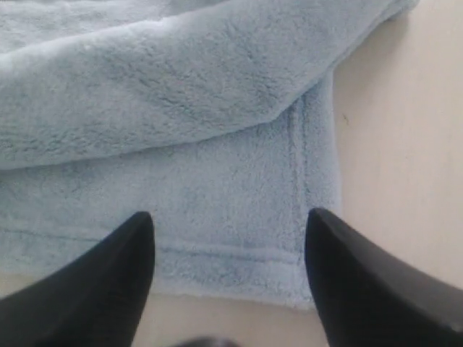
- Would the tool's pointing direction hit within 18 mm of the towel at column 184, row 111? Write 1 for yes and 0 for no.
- 0
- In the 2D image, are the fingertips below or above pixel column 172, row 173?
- below
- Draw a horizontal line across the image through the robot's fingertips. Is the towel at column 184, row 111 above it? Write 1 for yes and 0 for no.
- 1
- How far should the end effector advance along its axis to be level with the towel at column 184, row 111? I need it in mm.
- 45 mm
